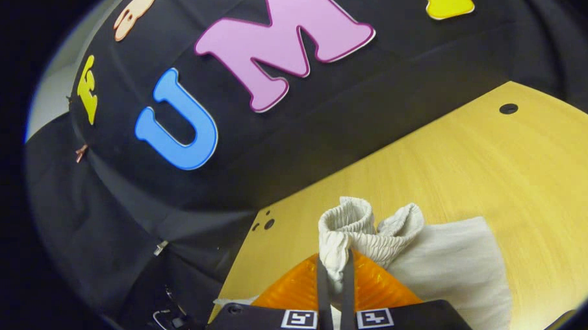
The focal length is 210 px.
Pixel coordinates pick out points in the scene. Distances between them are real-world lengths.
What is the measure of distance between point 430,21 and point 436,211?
460 mm

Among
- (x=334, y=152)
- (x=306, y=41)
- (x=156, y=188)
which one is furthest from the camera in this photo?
(x=156, y=188)

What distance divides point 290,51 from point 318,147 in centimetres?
29.4

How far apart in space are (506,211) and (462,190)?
0.100m

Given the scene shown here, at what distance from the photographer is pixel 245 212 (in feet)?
2.588

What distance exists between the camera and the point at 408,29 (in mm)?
303

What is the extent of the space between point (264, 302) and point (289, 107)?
460 mm

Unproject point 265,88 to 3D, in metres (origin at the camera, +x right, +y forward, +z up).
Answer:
(-0.071, 0.442, 0.195)

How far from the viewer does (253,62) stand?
399 millimetres

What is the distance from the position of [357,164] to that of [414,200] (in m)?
0.285

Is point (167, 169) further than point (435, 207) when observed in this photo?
Yes

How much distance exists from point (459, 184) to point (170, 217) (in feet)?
3.254

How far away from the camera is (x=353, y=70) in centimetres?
39.6

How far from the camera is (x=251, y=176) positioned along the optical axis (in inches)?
25.53

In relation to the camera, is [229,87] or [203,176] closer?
[229,87]

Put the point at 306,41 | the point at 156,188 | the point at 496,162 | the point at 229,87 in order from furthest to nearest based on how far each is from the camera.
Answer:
the point at 156,188
the point at 229,87
the point at 306,41
the point at 496,162

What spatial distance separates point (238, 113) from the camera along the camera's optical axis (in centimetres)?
49.6

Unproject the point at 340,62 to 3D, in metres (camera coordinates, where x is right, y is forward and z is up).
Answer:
(0.090, 0.385, 0.249)

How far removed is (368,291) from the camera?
0.074 metres

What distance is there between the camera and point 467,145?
1.060 feet

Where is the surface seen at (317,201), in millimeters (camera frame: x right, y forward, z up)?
(68, 612, -124)

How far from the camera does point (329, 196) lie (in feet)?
1.908
